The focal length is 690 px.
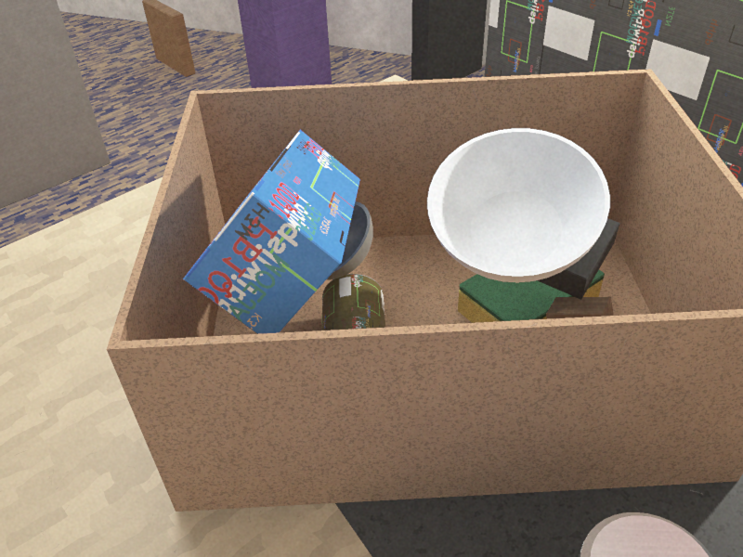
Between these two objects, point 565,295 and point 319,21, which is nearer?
point 565,295

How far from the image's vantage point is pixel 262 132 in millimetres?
619

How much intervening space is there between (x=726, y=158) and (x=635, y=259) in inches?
14.26

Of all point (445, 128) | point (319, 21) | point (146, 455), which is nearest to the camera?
point (146, 455)

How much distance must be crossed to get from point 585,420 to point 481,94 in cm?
30.4

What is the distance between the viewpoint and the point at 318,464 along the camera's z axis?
1.494 ft

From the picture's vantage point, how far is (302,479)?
46.6cm

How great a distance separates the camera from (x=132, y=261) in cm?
69.5

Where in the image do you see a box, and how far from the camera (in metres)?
(280, 239), 0.396 metres

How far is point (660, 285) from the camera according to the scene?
1.936 ft

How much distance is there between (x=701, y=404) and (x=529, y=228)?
0.16 meters

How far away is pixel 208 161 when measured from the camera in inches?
24.63

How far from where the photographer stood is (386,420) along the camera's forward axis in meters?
0.43

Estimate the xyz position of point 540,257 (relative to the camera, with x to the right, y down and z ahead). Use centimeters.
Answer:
(12.0, -1.5, 49.0)

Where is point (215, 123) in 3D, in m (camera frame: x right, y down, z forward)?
(-0.139, -0.138, 0.611)

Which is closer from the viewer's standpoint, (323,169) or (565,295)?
(323,169)

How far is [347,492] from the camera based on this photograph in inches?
18.88

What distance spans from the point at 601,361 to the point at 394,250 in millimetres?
321
